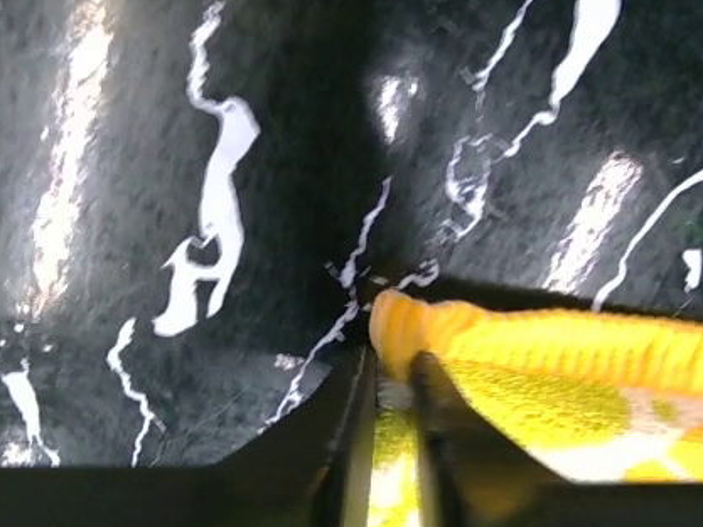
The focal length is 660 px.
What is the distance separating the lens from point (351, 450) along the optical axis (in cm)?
9.7

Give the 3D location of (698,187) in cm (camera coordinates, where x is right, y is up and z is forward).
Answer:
(7.8, 1.7, 14.1)

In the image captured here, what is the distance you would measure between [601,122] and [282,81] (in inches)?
2.55

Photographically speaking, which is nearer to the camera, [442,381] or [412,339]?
[442,381]

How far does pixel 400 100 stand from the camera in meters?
0.127

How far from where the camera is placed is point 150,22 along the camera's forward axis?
11.7 centimetres

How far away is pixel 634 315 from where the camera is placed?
0.506 ft

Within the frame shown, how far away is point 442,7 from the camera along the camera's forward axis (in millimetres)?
121

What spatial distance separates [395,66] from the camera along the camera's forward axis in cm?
12.4

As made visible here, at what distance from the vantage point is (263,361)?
14.8cm

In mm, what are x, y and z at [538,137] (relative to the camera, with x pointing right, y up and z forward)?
(38, 26, 133)

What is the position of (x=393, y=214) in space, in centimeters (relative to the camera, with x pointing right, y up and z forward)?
(0.9, 1.0, 13.7)

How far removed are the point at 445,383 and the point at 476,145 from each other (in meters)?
0.048

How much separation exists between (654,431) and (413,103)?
9.4 cm

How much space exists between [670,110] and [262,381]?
106mm

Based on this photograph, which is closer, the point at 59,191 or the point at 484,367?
the point at 59,191

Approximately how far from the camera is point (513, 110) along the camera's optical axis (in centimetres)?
13.0

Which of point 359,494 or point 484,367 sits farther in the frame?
point 484,367

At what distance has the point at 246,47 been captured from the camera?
0.394 ft

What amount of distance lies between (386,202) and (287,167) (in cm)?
2.1

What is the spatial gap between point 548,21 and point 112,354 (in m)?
0.112
